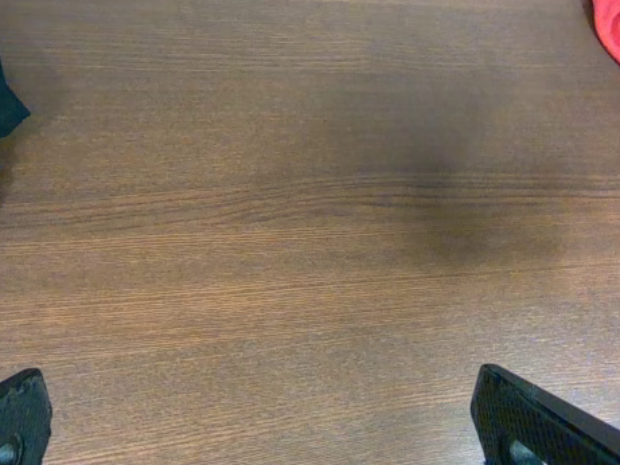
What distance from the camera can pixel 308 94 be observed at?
451 mm

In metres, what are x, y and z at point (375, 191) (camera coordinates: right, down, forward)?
(0.061, -0.039, 0.424)

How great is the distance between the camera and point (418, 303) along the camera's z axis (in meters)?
0.389

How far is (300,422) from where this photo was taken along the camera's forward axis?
1.068 ft

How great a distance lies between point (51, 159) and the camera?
1.165 ft

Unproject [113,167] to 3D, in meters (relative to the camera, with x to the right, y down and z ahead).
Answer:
(-0.172, -0.057, 0.367)

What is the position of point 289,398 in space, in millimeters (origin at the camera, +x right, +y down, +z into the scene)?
(-16, 126, 330)

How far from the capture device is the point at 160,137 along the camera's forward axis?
390 mm

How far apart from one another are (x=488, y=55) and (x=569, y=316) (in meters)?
0.311

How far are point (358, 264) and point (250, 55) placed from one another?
24.5cm

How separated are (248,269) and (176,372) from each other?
9.9 centimetres

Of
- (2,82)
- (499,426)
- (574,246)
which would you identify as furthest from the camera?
(574,246)

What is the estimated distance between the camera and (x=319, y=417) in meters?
0.330

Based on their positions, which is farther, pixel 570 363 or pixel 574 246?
pixel 574 246

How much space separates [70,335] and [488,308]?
349 millimetres

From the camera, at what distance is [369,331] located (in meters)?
0.368

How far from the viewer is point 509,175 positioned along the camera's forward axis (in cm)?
47.3

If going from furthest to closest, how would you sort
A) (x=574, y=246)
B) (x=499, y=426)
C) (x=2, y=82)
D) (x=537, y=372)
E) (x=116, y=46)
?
(x=574, y=246), (x=116, y=46), (x=537, y=372), (x=2, y=82), (x=499, y=426)

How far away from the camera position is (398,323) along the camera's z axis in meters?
0.377

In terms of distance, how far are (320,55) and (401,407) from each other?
35.8 cm

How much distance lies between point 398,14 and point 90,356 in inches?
19.54

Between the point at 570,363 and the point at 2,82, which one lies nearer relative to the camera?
the point at 2,82

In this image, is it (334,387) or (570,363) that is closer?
(334,387)
